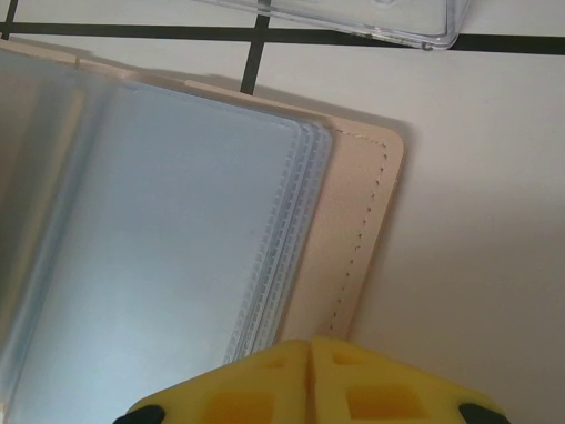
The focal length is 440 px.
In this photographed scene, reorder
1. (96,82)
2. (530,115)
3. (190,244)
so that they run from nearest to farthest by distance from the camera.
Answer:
1. (530,115)
2. (190,244)
3. (96,82)

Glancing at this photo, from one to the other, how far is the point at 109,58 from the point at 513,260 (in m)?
0.122

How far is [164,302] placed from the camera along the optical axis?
4.24 inches

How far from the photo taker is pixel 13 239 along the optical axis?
0.131 m

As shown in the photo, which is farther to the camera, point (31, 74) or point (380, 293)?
point (31, 74)

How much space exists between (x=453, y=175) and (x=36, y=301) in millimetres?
114

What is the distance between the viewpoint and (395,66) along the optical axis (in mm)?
98

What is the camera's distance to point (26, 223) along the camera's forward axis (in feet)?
0.427

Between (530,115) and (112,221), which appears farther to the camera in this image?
(112,221)

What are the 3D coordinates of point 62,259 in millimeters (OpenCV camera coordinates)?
(-60, 13, 122)

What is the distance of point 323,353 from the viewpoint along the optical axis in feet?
0.266

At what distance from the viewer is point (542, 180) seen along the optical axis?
0.276ft

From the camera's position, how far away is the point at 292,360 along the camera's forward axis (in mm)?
79

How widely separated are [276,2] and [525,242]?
0.271 feet

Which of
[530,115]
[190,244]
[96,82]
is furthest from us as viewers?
[96,82]

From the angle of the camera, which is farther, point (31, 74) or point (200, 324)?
point (31, 74)

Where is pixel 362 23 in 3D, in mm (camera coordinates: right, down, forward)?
(19, -45, 102)

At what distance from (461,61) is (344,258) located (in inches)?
1.96

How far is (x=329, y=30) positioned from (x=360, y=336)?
0.072 m

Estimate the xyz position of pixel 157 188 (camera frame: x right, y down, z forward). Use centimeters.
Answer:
(-3.2, -0.6, 11.2)

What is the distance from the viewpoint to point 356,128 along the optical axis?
9.9cm

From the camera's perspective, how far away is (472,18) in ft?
0.303

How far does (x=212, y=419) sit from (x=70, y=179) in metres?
0.085
